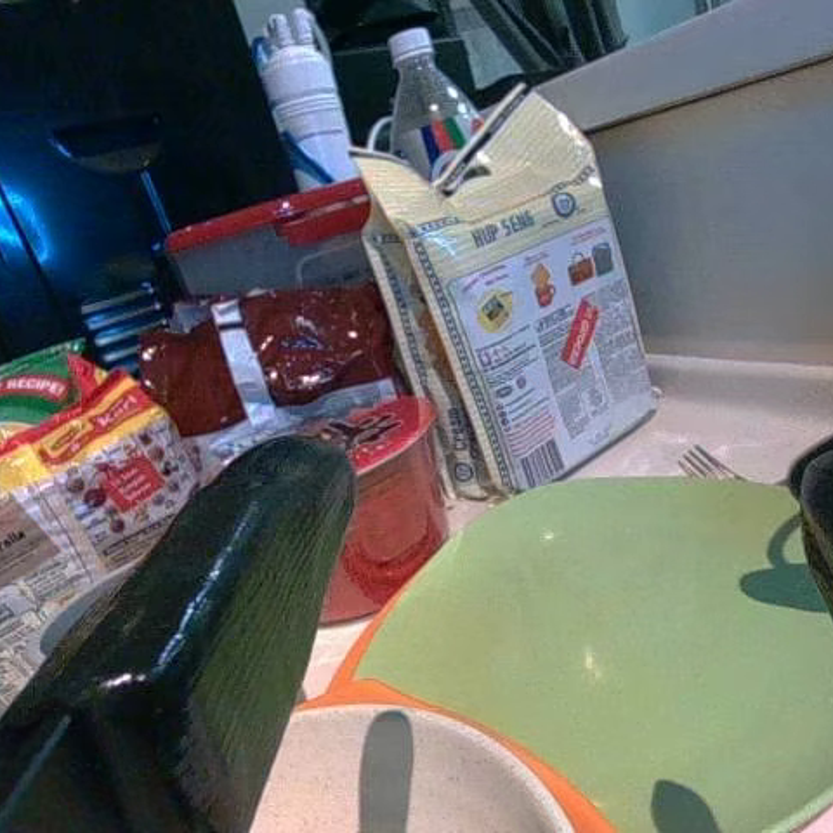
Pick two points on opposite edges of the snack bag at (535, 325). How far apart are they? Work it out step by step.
Physical span ≈ 21.9 cm
Edges: (467, 146), (587, 459)
Apparent span = √((587 - 467)² + (459 - 146)²) = 335 px
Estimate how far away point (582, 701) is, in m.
0.261
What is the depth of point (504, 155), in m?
0.456
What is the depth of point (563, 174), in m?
0.444
